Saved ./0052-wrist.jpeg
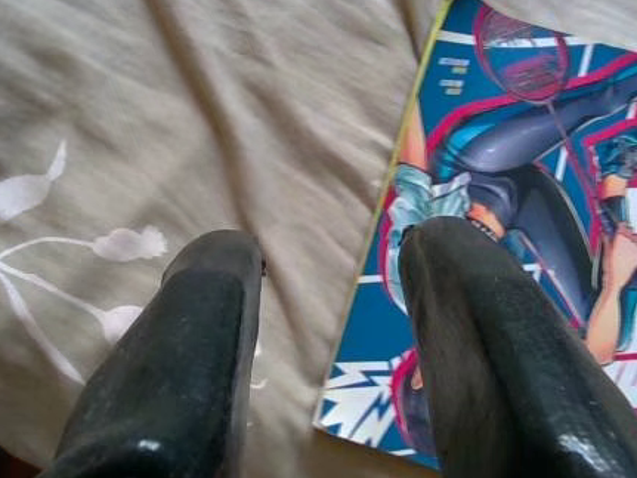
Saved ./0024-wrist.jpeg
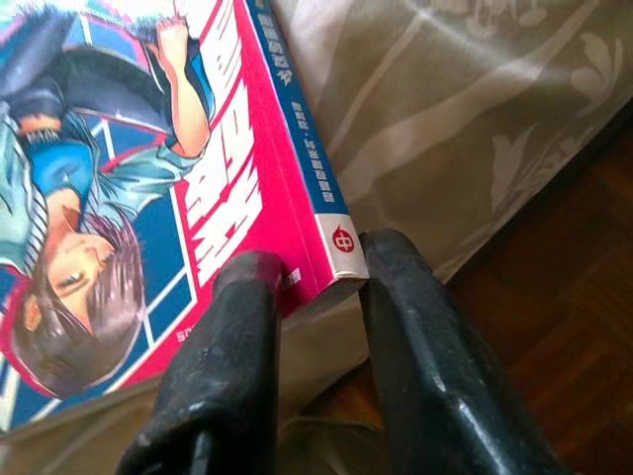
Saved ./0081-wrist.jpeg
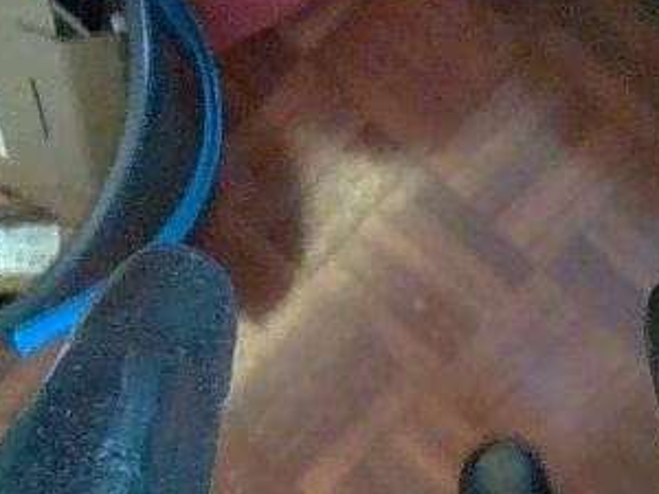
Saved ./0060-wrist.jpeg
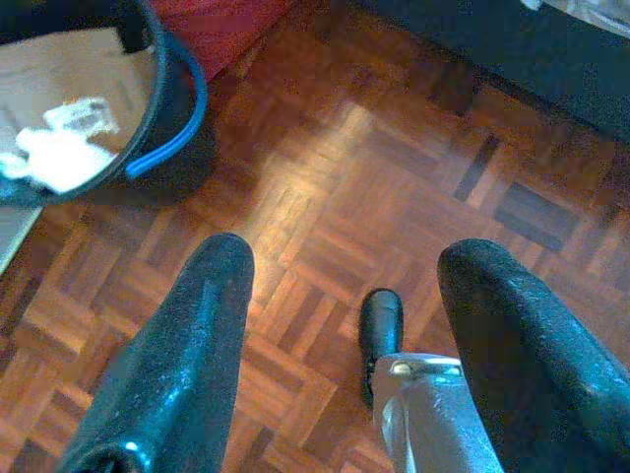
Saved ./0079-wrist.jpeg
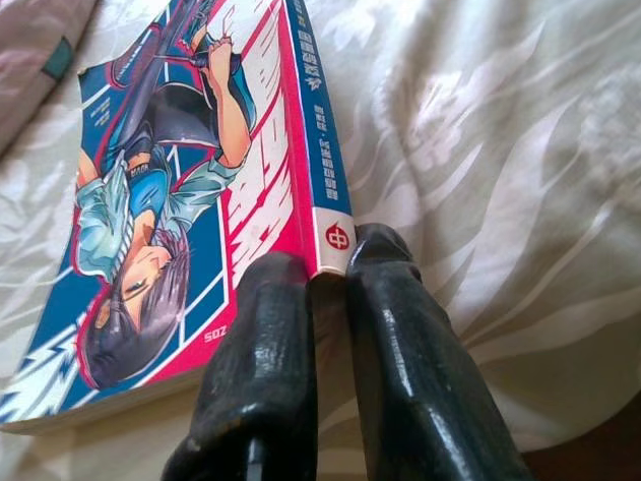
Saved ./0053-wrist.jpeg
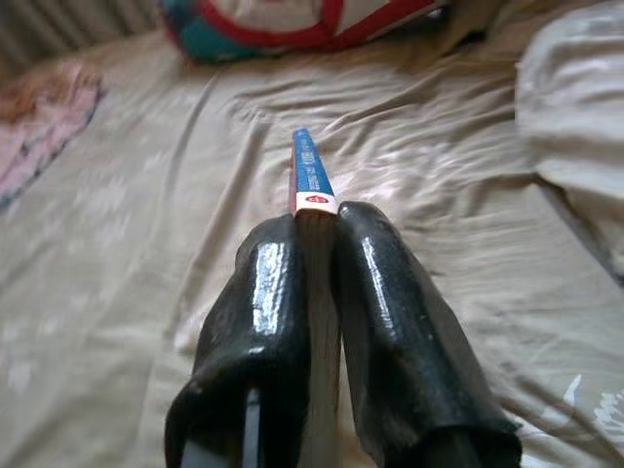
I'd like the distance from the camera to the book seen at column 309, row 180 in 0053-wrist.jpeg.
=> roughly 4.5 inches
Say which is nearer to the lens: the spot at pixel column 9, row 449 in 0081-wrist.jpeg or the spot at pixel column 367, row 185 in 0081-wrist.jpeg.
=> the spot at pixel column 9, row 449 in 0081-wrist.jpeg
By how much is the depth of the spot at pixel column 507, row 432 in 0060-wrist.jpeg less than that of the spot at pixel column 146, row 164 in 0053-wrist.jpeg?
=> 25.0 inches
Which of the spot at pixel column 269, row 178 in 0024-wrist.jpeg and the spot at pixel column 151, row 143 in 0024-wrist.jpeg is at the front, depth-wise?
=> the spot at pixel column 269, row 178 in 0024-wrist.jpeg
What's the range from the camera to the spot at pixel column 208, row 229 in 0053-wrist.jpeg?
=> roughly 20.4 inches
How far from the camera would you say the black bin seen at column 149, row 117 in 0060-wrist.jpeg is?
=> roughly 16.0 inches
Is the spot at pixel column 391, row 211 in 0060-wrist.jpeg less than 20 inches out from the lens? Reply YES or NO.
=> NO
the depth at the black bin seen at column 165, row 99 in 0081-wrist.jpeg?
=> roughly 19.0 inches
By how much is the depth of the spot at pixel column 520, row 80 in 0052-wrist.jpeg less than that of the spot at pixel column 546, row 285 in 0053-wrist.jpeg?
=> 1.9 inches
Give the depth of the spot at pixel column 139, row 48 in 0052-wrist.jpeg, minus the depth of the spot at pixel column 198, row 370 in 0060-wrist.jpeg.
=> 8.7 inches
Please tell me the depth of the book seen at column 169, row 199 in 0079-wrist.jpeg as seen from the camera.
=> roughly 7.1 inches
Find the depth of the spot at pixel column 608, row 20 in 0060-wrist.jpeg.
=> roughly 17.7 inches
